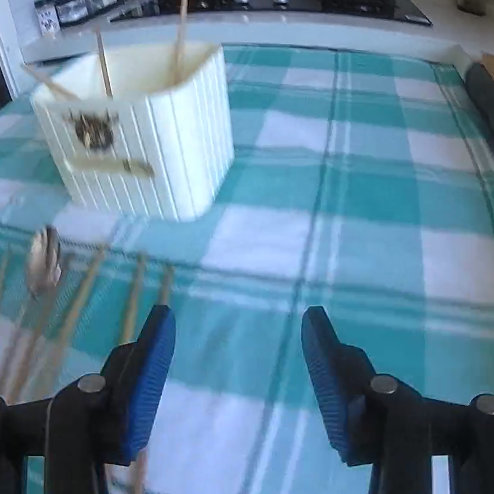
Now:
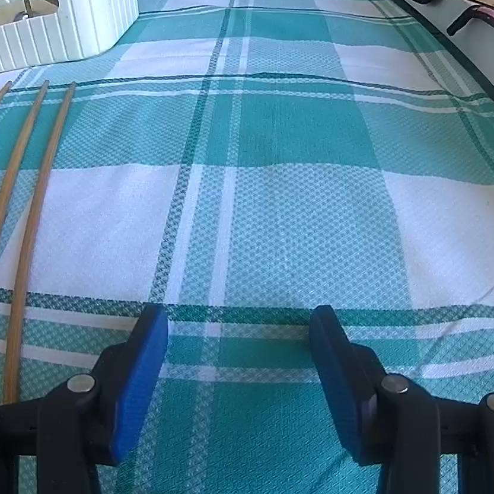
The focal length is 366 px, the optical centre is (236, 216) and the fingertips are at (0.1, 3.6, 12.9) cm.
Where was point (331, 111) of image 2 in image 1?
[399, 347]
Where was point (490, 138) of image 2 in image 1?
out of view
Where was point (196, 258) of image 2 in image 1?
[268, 488]
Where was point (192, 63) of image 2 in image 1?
[285, 257]
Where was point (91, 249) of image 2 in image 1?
[192, 466]
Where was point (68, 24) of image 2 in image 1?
[163, 189]
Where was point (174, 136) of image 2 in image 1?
[262, 368]
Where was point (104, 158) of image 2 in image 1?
[203, 377]
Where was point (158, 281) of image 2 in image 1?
out of view
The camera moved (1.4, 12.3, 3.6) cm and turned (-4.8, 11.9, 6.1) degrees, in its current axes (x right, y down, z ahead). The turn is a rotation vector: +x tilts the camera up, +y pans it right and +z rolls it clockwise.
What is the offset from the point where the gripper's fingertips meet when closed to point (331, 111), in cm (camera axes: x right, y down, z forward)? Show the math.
Same point in image 1: (399, 347)
Lens distortion: too large to triangulate
Depth ≈ 21.1 cm
Right of the camera ≈ 5.8 cm
Down from the camera ≈ -6.4 cm
Offset = (right, down, depth) − fingertips = (5.8, -6.4, 21.1) − (0.1, 3.6, 12.9) = (5.7, -10.0, 8.2) cm
Between the fingers? no
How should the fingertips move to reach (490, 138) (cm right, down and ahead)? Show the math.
Same point in image 1: out of view, so can't triangulate
Depth ≈ 19.4 cm
Right of the camera ≈ 16.7 cm
Down from the camera ≈ -5.2 cm
Offset = (right, down, depth) − fingertips = (16.7, -5.2, 19.4) − (0.1, 3.6, 12.9) = (16.6, -8.8, 6.5) cm
Between the fingers? no
